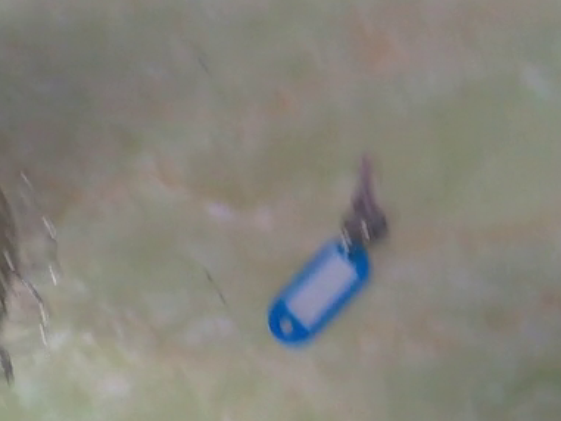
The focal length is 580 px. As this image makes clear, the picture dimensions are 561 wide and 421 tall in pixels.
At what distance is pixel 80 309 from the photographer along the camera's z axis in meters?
0.258

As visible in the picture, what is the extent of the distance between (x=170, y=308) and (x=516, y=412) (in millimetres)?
142

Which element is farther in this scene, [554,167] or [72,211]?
[72,211]

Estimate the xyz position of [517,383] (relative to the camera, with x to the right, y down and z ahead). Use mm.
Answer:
(83, 61, 198)

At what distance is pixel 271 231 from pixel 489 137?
0.318 feet

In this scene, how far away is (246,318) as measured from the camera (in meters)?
0.235

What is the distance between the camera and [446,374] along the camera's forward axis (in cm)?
20.5

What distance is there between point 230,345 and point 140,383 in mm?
43

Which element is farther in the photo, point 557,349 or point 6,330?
point 6,330

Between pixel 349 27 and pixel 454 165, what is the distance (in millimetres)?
88

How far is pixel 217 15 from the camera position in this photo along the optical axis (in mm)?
306

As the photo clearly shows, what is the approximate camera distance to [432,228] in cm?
22.9

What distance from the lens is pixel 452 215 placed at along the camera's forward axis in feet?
0.751

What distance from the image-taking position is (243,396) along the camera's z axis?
222 mm

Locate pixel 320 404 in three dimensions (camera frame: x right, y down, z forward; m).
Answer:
(0.015, 0.074, 0.213)

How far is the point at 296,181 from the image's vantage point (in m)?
0.254

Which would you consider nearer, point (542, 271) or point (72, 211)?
point (542, 271)

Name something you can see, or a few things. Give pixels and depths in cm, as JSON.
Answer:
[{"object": "blue key", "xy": [318, 292], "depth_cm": 22.8}]
